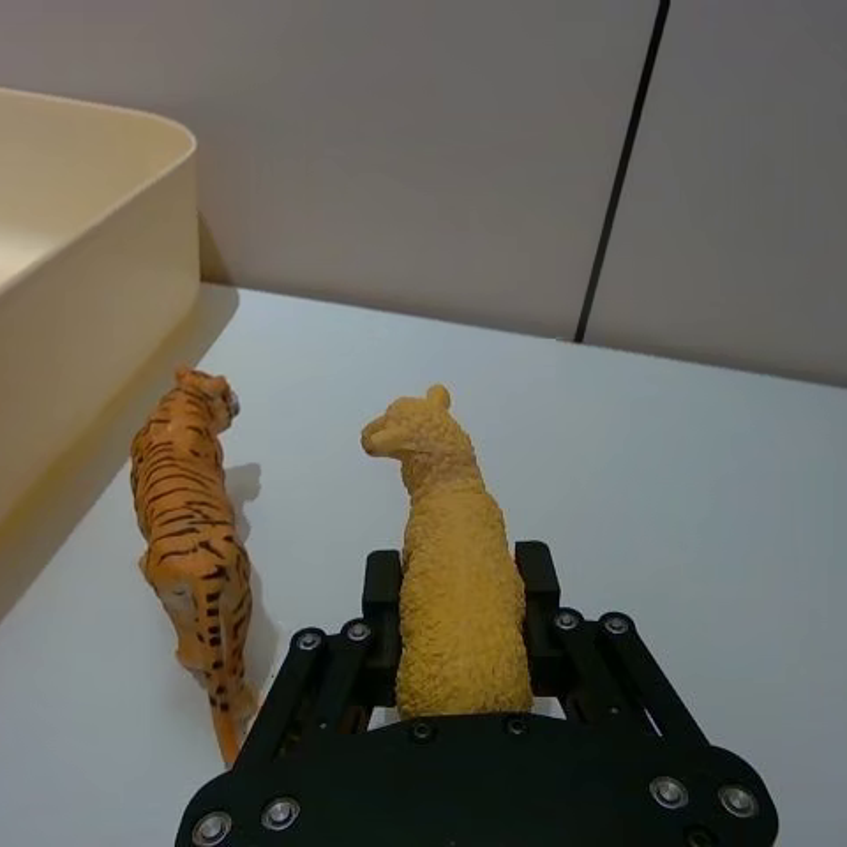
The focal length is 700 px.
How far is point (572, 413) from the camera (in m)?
0.321
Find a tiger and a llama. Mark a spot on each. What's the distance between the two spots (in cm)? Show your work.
Tiger: at (196, 528), depth ≈ 16.9 cm
Llama: at (450, 583), depth ≈ 15.3 cm
Difference in the image plane ≈ 6.3 cm
Depth difference = 16.9 - 15.3 = 1.6 cm
Total distance = √(difference in the image plane² + depth difference²) = √(6.3² + 1.6²) = 6.5 cm
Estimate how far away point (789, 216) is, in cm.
32.7
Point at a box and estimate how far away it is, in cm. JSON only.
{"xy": [37, 230], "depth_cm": 35.0}
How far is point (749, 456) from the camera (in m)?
0.315
